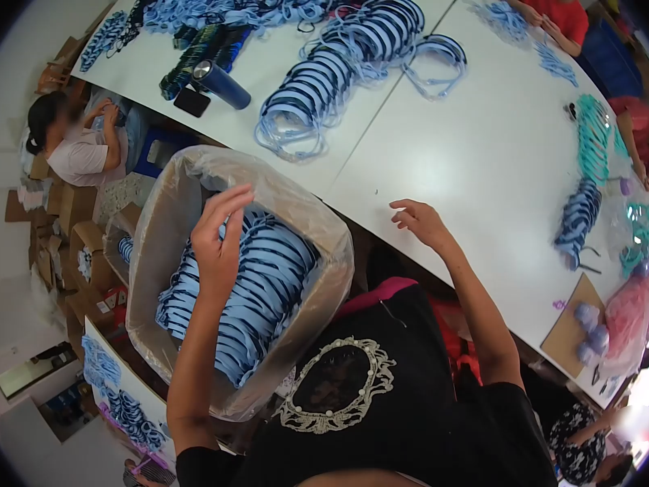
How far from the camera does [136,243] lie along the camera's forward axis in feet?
1.50

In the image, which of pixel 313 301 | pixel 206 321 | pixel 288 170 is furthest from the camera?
pixel 288 170

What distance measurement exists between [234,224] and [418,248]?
1.603 ft

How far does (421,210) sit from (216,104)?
0.70 meters

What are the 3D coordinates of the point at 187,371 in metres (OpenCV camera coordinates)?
(-0.209, 0.194, 0.303)

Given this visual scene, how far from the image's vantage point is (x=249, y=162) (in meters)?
0.44

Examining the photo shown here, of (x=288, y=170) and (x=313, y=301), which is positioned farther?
(x=288, y=170)

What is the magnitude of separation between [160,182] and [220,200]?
247 mm

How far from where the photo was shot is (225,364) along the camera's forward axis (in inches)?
22.81

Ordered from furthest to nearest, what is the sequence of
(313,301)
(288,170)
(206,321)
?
(288,170)
(313,301)
(206,321)

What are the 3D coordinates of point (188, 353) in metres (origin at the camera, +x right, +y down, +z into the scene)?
(-0.206, 0.165, 0.310)

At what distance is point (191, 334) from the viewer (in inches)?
12.46

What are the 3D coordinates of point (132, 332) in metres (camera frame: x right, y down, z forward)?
(-0.550, 0.253, 0.525)

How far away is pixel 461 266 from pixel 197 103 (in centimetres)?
89.4

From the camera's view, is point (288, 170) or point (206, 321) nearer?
point (206, 321)

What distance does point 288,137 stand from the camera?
64.6 centimetres

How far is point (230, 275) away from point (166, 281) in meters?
0.45

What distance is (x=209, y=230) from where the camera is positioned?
0.28 m

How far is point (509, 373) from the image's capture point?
0.850 ft

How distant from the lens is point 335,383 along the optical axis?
1.020 ft

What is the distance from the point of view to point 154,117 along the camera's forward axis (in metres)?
1.14

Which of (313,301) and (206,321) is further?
(313,301)

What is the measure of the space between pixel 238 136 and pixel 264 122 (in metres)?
0.10
